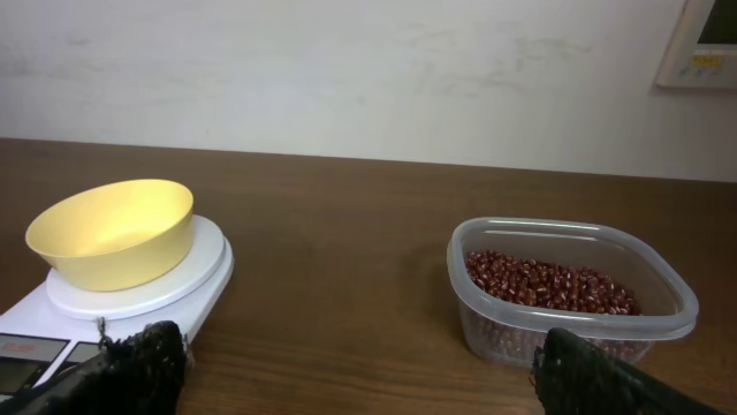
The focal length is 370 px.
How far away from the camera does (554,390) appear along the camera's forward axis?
0.088m

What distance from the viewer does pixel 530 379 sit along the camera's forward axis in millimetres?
275

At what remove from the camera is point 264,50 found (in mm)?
564

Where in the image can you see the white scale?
[202, 271]

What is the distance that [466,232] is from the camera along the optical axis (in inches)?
12.31

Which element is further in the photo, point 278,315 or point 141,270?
point 278,315

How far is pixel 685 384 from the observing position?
0.276m

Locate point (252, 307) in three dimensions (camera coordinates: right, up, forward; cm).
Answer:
(-10.2, -9.0, 33.7)

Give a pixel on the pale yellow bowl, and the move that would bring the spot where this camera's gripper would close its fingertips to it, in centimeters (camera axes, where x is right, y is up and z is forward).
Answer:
(111, 231), offset (-24.2, 1.2, 25.8)

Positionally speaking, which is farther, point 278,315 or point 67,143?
point 67,143

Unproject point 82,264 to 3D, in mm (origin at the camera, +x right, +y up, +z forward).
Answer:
(-202, -41, 264)

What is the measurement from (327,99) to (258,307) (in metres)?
0.364

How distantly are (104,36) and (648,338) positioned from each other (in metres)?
0.766

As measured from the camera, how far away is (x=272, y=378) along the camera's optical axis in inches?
10.82

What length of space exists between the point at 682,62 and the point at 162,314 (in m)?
0.684

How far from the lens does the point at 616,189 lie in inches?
21.78

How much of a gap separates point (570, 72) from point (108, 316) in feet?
2.017

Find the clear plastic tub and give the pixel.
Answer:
(575,234)

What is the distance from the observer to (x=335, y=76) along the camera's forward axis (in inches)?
22.48

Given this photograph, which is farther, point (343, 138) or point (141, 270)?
point (343, 138)
